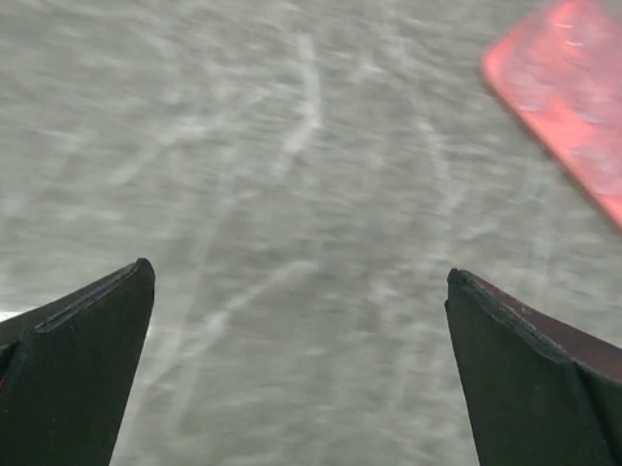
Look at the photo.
how much behind the spot at pixel [606, 359] is the spot at pixel [520, 214]
Write numbers in words.
Answer:
four hundred eight millimetres
600 millimetres: is the spot at pixel [153, 405] farther than that from the camera? Answer yes or no.
Answer:
no
What is the depth value of the spot at pixel [45, 26]? Write numbers in words.
Answer:
four hundred nine millimetres
Would you say the spot at pixel [382, 379] sits under 900 millimetres away from the camera? Answer yes or no.
Answer:
yes
Give me the range from the camera to the spot at pixel [430, 401]. Write numbers in words.
Answer:
four hundred eleven millimetres
How far back from the lens is the spot at pixel [289, 59]? Write numbers in words.
Answer:
four hundred sixty-seven millimetres
